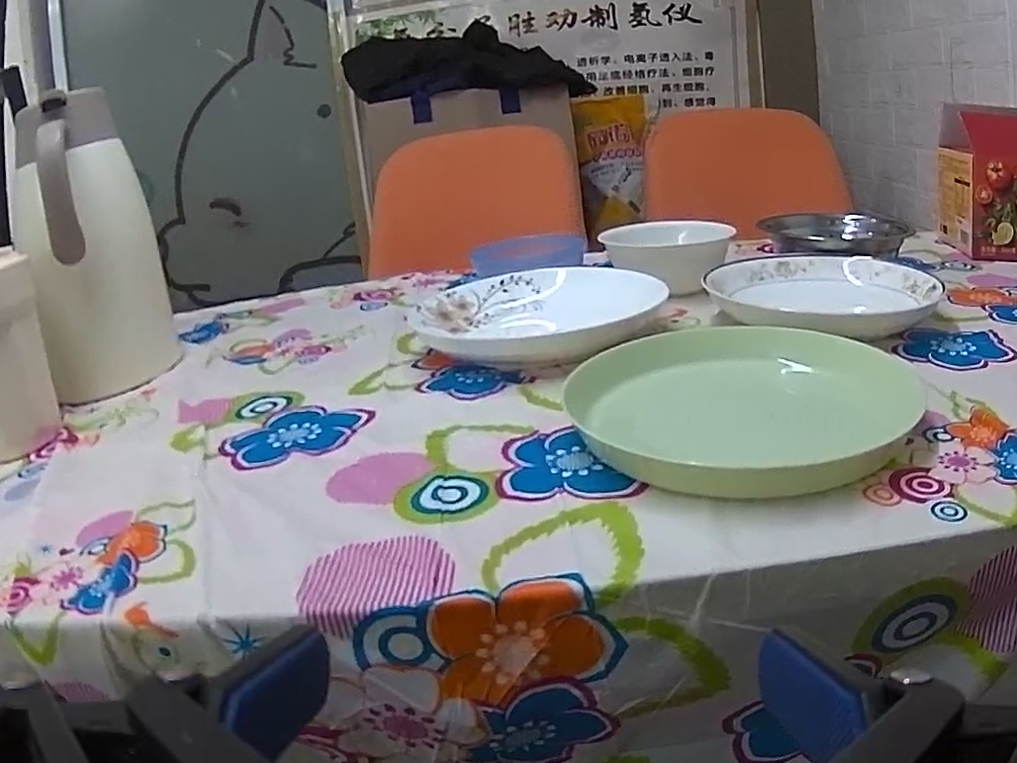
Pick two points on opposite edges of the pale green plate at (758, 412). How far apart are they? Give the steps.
True size ≈ 17.3 cm
Edges: (568, 412), (923, 412)
Size in the image = 923 - 568 = 355 px
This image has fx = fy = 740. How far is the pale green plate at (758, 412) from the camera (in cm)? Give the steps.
Depth = focal length · true size / size in the image = 740 · 17.3 / 355 = 36.1 cm
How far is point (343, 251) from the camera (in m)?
1.69
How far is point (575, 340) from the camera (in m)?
0.43
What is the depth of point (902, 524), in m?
0.27
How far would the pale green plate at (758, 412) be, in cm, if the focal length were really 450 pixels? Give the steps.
Depth = focal length · true size / size in the image = 450 · 17.3 / 355 = 21.9 cm
